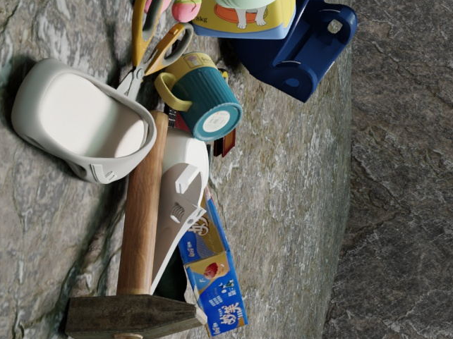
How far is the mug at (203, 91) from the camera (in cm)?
91.4
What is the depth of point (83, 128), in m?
0.669
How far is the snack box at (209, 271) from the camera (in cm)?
100.0
